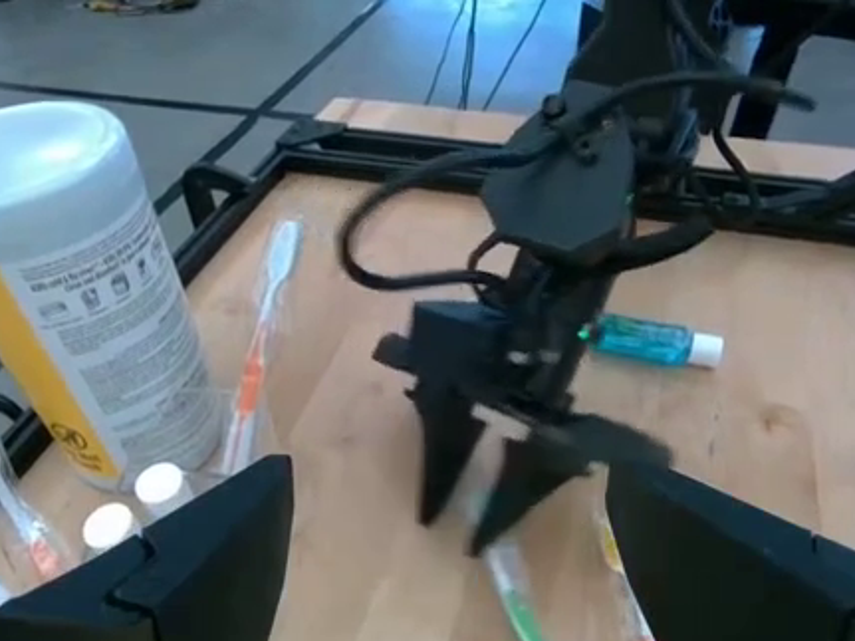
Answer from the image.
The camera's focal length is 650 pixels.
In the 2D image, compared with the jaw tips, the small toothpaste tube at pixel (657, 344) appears higher.
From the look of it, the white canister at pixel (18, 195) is 27.0 cm from the camera.
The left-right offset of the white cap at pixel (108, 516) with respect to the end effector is 13.7 cm left.
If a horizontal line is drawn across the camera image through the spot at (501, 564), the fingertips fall above it.
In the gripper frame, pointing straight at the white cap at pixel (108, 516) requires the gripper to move down.
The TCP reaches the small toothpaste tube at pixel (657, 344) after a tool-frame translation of 17.8 cm right, 8.6 cm down and 33.2 cm forward.
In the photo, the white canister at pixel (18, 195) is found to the left of the gripper.
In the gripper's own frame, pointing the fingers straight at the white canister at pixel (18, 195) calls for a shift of 16.7 cm left and 3.0 cm up.
